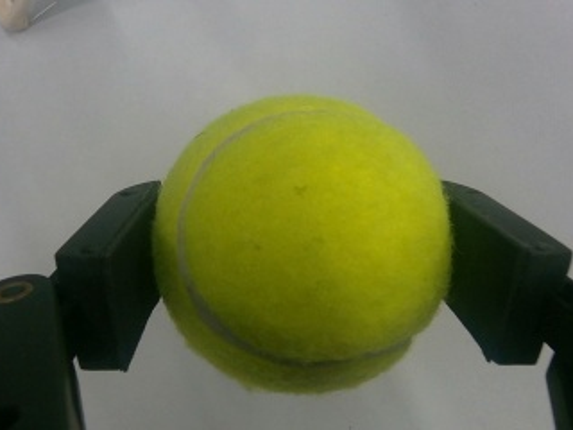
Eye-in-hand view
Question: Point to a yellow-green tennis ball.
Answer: (303, 242)

